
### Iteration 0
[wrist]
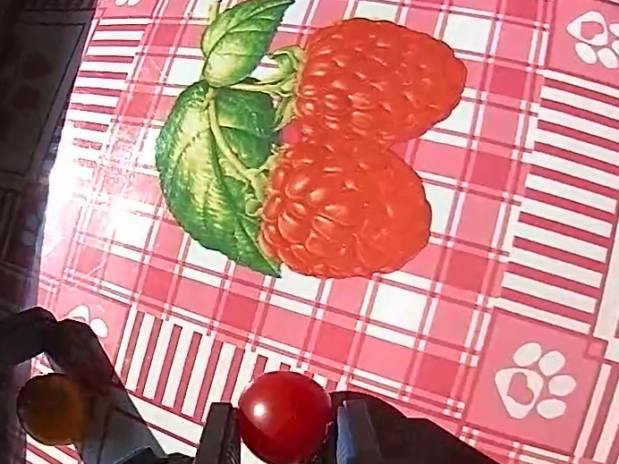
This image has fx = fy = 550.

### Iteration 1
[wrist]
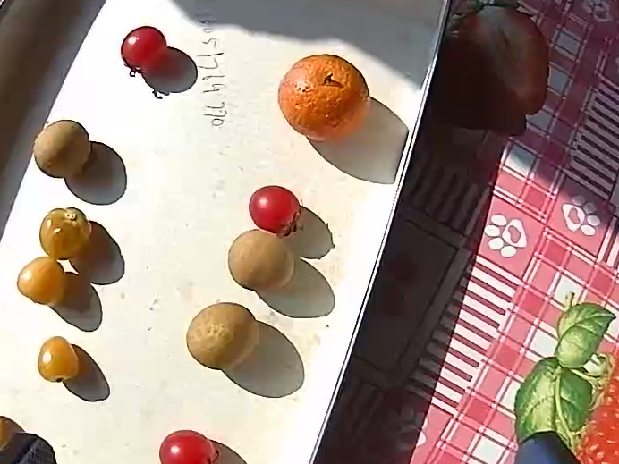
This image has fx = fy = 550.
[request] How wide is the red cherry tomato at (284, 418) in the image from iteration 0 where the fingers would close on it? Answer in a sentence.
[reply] The true width of the red cherry tomato at (284, 418) in the image from iteration 0 is 0.021 meters.
